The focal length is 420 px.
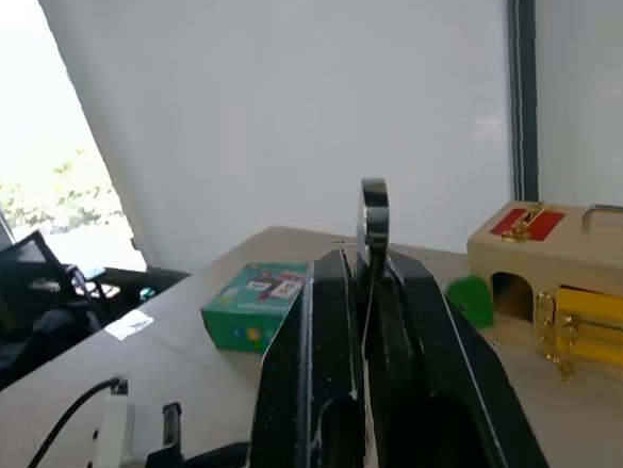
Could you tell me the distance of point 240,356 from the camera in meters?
0.586

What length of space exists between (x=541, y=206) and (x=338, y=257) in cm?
49.1

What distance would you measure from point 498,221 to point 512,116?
1.099 feet

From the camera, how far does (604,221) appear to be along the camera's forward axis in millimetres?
422

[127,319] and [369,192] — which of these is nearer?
[369,192]

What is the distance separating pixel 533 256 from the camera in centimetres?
42.3

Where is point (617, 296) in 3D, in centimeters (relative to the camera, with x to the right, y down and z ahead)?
(27.9, 5.7, 37.6)

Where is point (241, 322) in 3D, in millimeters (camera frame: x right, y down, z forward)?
(-94, 120, 569)

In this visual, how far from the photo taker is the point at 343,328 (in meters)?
0.066

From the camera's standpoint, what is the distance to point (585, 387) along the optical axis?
41.1 centimetres

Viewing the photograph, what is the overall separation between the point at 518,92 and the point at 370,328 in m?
0.765

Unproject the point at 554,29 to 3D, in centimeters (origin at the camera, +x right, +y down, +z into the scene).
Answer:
(37.9, -31.9, 63.7)

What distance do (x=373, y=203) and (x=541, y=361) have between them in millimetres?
475

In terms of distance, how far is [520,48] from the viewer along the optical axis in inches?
26.50

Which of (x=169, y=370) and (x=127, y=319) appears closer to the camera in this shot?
(x=169, y=370)

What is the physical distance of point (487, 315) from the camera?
47.2 centimetres

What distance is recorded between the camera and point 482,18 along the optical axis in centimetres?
67.8

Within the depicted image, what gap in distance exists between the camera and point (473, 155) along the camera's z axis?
30.57 inches

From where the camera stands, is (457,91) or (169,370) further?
(457,91)

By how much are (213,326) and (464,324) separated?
0.566m

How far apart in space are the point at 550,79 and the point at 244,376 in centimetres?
65.8

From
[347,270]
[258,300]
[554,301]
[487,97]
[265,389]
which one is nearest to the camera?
[265,389]

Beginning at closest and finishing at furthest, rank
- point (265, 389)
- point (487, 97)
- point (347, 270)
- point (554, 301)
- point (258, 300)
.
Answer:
point (265, 389), point (347, 270), point (554, 301), point (258, 300), point (487, 97)
